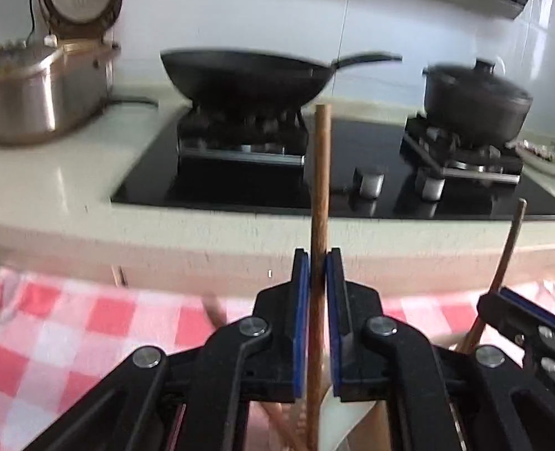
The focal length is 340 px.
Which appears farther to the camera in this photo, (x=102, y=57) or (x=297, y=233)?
(x=102, y=57)

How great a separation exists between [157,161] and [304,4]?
0.54m

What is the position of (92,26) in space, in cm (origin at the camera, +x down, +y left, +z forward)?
(-44.9, 46.4, 63.9)

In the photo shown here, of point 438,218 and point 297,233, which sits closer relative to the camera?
point 297,233

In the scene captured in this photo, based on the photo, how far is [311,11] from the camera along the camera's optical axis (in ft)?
2.37

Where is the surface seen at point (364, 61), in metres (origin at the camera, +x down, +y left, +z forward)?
(-0.332, -0.173, 0.627)

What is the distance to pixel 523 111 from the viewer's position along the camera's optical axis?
49.6cm

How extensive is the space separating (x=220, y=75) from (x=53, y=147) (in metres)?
0.35

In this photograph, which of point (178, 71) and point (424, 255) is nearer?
point (424, 255)

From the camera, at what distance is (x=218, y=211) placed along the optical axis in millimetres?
419

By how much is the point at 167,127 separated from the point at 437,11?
74.5 cm

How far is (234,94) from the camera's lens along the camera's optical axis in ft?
1.57

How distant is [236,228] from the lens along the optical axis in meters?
0.39

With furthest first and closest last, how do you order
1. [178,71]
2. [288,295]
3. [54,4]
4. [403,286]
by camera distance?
[54,4] → [178,71] → [403,286] → [288,295]

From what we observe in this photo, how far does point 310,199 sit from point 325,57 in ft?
1.68

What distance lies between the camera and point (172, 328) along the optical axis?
375 mm

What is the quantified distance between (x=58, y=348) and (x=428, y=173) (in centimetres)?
54.5

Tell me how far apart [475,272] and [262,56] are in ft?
1.87

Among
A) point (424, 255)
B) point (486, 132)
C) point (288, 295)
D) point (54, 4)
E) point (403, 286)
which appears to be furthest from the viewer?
point (54, 4)

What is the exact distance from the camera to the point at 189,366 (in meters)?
0.08

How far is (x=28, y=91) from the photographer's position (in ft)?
1.47

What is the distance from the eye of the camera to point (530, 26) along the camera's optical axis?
717 mm

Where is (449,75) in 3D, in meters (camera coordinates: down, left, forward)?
(-0.264, -0.307, 0.520)
